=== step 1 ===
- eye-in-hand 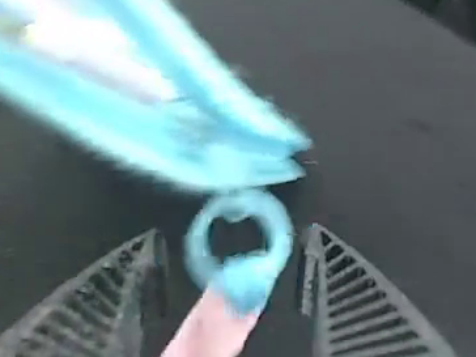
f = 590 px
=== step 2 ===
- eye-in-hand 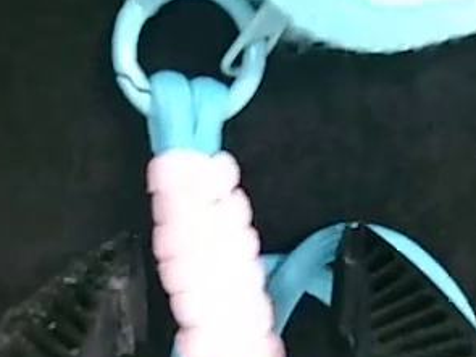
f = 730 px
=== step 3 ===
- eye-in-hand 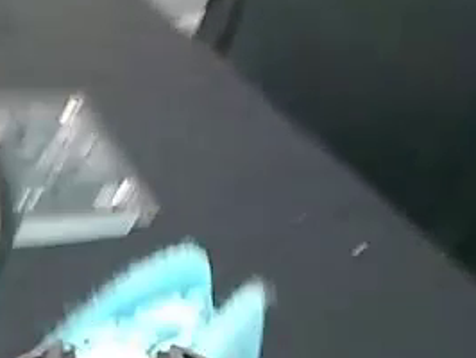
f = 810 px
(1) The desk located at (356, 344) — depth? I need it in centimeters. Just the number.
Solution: 45.4
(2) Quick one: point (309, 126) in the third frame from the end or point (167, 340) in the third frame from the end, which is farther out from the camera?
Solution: point (309, 126) in the third frame from the end
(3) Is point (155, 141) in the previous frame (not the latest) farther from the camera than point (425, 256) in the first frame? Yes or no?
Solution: No
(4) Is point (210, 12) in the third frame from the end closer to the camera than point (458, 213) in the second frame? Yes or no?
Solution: No
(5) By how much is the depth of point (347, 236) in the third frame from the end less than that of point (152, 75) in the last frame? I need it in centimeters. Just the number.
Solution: 28.3
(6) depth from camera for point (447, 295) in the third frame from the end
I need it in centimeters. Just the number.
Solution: 28.1
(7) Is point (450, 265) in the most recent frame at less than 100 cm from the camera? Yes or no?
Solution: Yes
